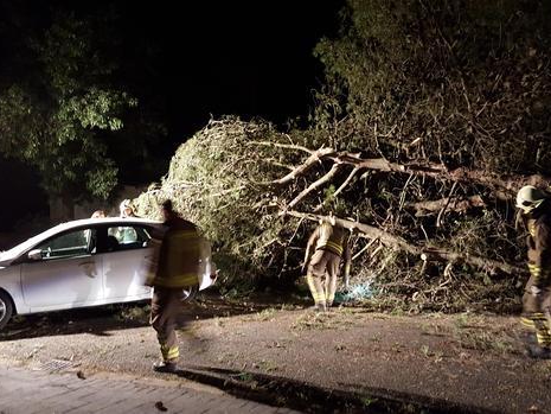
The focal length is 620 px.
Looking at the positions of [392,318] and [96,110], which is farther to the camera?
[96,110]

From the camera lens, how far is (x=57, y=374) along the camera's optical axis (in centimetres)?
565

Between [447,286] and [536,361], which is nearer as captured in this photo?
[536,361]

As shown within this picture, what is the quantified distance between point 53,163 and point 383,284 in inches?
365

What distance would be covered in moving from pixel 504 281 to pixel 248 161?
4.36 meters

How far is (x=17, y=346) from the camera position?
6.62 metres

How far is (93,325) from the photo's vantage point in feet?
24.5

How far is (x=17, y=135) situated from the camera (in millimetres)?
14275

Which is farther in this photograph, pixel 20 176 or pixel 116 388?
pixel 20 176

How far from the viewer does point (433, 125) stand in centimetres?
887

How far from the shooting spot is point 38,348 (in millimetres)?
6541

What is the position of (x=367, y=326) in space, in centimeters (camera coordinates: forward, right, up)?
(694, 104, -135)

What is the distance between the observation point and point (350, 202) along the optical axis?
10077 millimetres

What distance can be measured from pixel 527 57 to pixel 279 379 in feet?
18.9

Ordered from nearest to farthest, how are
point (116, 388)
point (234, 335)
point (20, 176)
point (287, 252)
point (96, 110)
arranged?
point (116, 388) → point (234, 335) → point (287, 252) → point (96, 110) → point (20, 176)

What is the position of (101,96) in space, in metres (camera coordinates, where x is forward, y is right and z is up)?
(13.47, -3.79, 2.40)

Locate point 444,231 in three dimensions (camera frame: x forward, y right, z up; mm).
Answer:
(9323, 2574, -378)

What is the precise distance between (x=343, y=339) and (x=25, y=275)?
3811 millimetres

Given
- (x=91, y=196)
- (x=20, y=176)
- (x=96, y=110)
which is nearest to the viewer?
(x=96, y=110)

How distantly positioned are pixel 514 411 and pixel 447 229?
16.9 feet

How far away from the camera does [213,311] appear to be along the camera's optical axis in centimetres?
811

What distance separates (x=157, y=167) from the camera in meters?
16.4

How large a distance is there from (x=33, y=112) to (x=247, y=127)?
609 centimetres
